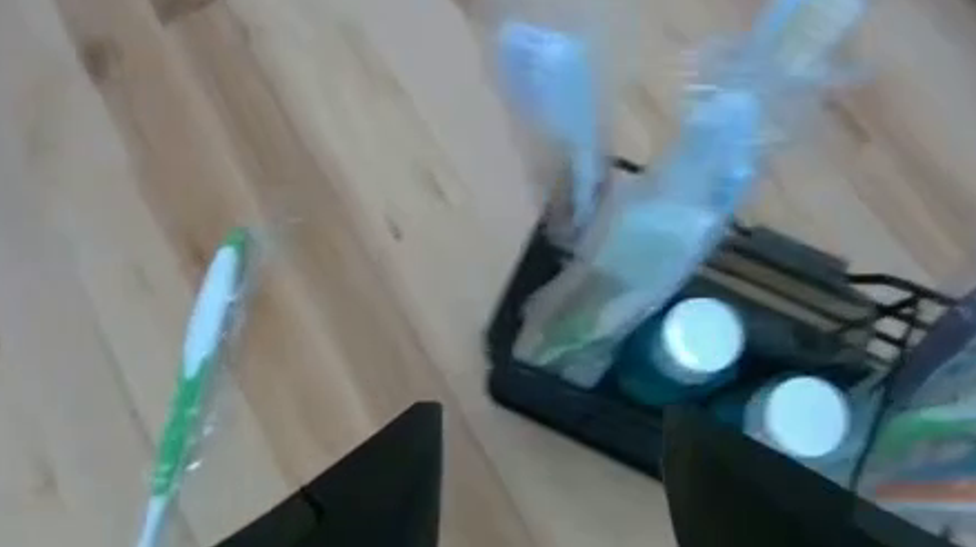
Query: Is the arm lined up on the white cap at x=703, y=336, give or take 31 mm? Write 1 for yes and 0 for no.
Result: 0
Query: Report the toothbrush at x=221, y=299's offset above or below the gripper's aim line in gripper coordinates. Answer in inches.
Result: It's 2.0 in down.
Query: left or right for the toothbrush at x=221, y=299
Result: Left, judging by the image.
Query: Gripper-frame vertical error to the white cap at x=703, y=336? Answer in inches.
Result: Go 1.0 in down.
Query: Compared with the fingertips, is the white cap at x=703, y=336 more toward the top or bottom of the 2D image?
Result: The white cap at x=703, y=336 is closer to the top edge than the fingertips.
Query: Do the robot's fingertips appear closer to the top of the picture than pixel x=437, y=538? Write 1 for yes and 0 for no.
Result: 1.
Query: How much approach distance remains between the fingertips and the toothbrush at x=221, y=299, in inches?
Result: About 8.0 in along the axis.
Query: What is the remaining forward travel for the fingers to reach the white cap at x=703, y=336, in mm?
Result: About 98 mm along the axis.
